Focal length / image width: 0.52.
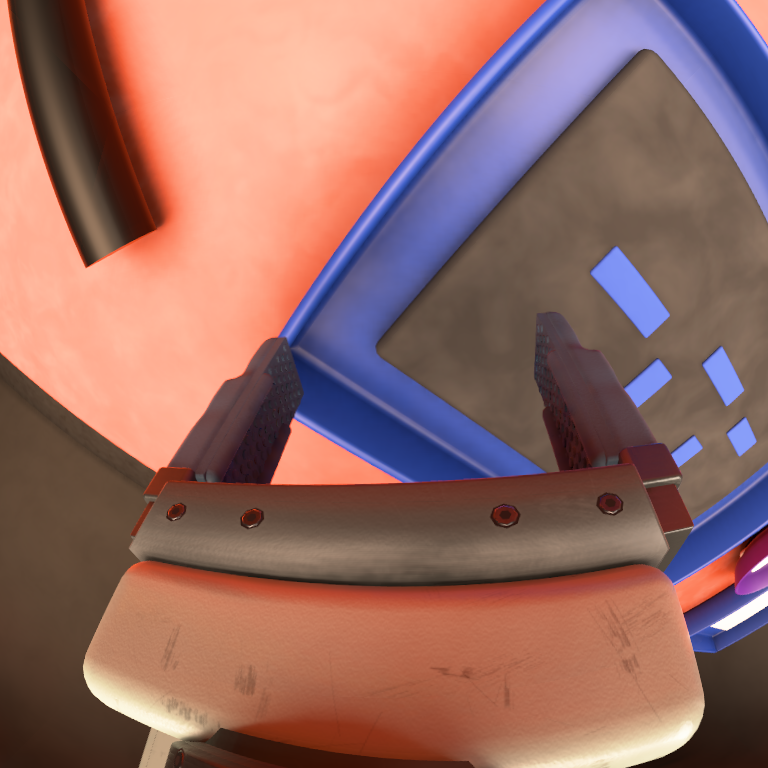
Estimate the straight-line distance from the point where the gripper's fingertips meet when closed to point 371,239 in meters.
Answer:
0.09

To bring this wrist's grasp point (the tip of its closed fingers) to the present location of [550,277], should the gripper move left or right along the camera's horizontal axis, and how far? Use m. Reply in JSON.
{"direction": "right", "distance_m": 0.078}

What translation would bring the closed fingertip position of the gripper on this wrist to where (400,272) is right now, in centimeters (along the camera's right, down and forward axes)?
(-0.2, -5.1, 6.5)

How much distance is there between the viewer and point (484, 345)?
22.2 centimetres

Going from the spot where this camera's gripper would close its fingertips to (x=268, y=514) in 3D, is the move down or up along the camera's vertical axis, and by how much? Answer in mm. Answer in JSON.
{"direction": "down", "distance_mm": 34}

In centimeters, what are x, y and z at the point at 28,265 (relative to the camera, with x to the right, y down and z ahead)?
(-30.6, -10.2, 23.6)

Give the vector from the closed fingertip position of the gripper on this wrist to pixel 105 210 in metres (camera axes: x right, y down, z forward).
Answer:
(-0.164, -0.084, 0.015)

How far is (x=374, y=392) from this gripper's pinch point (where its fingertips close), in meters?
0.12

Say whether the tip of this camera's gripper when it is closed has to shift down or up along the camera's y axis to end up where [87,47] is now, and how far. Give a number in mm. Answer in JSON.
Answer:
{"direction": "up", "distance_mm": 184}

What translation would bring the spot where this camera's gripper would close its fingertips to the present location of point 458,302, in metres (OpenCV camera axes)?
(0.029, -0.033, 0.056)

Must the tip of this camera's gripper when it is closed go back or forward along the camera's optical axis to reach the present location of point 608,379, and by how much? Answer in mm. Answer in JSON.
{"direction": "back", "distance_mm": 56}

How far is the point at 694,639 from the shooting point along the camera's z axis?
52.0 centimetres

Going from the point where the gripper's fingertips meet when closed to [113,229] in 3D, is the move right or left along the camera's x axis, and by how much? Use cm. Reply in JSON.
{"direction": "left", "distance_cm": 16.0}

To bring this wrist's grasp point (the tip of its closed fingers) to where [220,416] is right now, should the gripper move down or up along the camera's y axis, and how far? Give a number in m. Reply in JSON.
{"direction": "down", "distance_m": 0.021}

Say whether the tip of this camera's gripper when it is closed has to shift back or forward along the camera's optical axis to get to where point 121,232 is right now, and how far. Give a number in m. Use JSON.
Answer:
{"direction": "forward", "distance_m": 0.025}

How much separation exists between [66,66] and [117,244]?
0.12 meters

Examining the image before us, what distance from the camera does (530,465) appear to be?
0.954 ft

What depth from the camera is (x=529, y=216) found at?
17.8 centimetres

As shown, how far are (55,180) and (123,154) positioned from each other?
0.143 ft

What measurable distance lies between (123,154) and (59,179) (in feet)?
0.14
